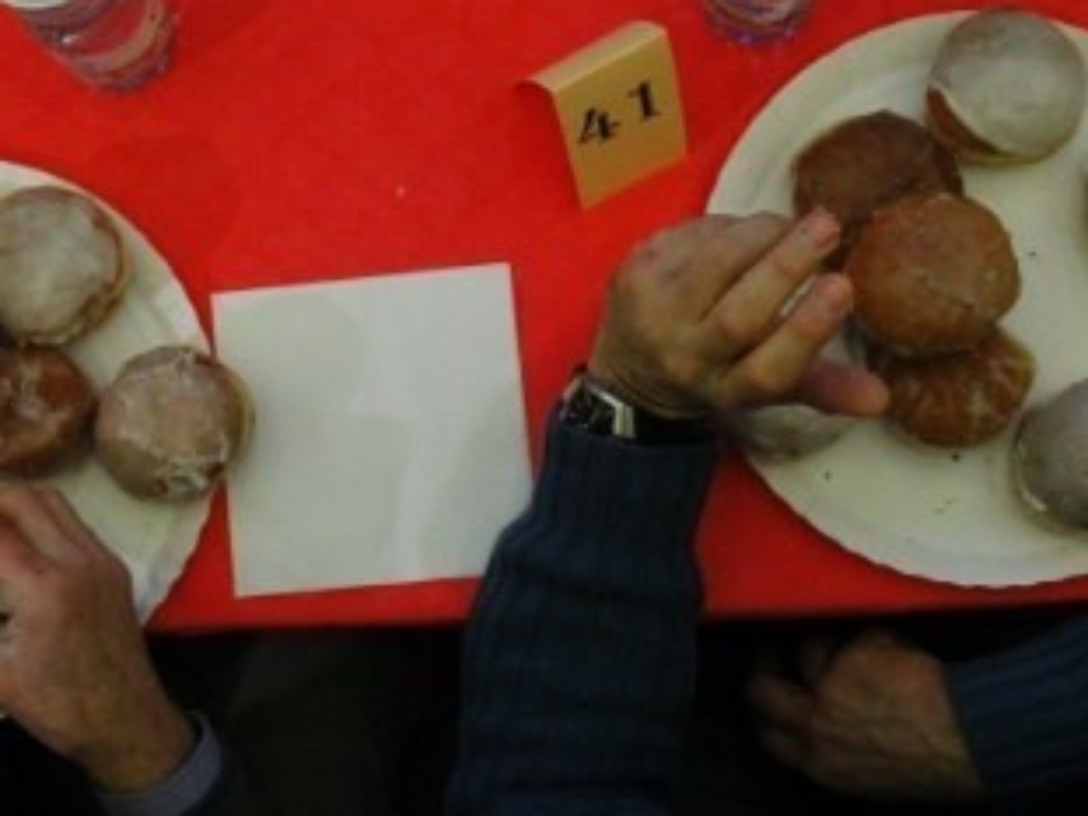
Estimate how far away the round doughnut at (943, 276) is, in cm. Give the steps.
Opposite edges: (844, 271), (1021, 271)
True span ≈ 9.8 cm
Span in the image = 1021 − 844 = 177 px
Focal length ≈ 1720 px
Distance = focal length × true span ÷ span in the image = 1720 × 9.8 ÷ 177 = 95.2 cm
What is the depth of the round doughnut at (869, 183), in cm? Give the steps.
Opposite edges: (796, 212), (931, 131)
True span ≈ 9.2 cm
Span in the image = √((931 − 796)² + (212 − 131)²) = 157 px
Distance = focal length × true span ÷ span in the image = 1720 × 9.2 ÷ 157 = 100.8 cm
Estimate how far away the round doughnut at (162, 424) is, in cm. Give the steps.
Opposite edges: (175, 345), (175, 505)
True span ≈ 9.0 cm
Span in the image = 505 − 345 = 160 px
Distance = focal length × true span ÷ span in the image = 1720 × 9.0 ÷ 160 = 96.8 cm
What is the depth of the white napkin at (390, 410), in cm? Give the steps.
Opposite edges: (359, 278), (388, 586)
True span ≈ 18.4 cm
Span in the image = √((388 − 359)² + (586 − 278)²) = 309 px
Distance = focal length × true span ÷ span in the image = 1720 × 18.4 ÷ 309 = 102.4 cm
